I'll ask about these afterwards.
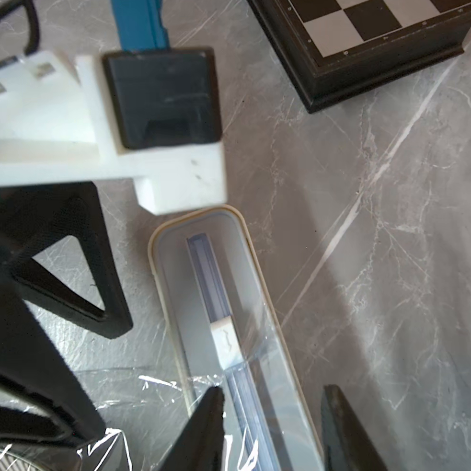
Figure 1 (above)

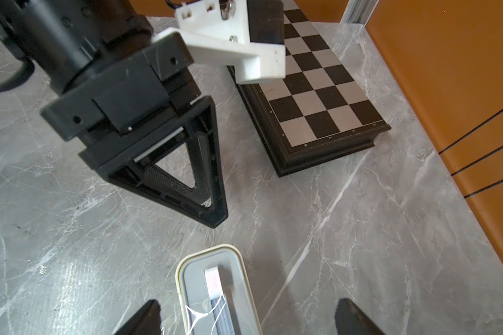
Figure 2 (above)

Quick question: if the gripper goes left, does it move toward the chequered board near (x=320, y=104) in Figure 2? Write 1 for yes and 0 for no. 0
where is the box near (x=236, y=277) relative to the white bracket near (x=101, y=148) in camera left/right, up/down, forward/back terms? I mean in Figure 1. Right: 1.1 inches, then down: 1.8 inches, then forward: 3.0 inches.
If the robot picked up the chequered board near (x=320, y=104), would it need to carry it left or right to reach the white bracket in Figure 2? Left.
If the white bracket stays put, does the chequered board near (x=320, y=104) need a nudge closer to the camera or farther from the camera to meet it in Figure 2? Closer.
